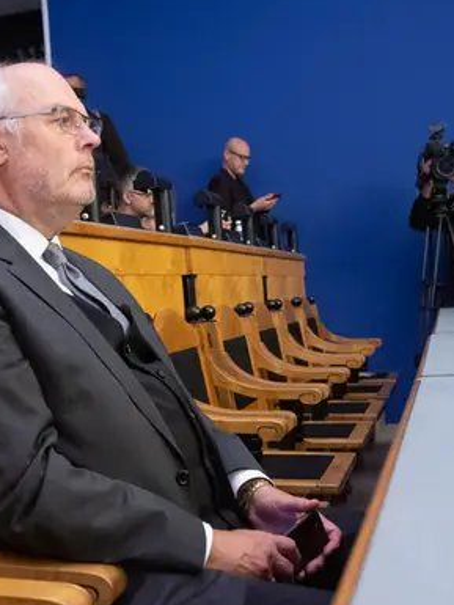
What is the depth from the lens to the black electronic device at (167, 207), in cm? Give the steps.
Edges: (161, 175), (167, 232)
Real size across the line of sight: about 19.9 cm
Size in pixels = sqrt((167 - 161)^2 + (232 - 175)^2) = 57 px
Focal length: about 880 px
Depth = focal length * real size / size in pixels = 880 * 19.9 / 57 = 307.2 cm
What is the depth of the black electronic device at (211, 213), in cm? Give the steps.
Edges: (205, 189), (217, 239)
Real size across the line of sight: about 21.0 cm
Size in pixels = sqrt((217 - 205)^2 + (239 - 189)^2) = 51 px
Depth = focal length * real size / size in pixels = 880 * 21.0 / 51 = 362.4 cm
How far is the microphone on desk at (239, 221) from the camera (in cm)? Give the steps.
Edges: (240, 202), (246, 244)
Real size across the line of sight: about 21.5 cm
Size in pixels = sqrt((246 - 240)^2 + (244 - 202)^2) = 42 px
Depth = focal length * real size / size in pixels = 880 * 21.5 / 42 = 450.5 cm
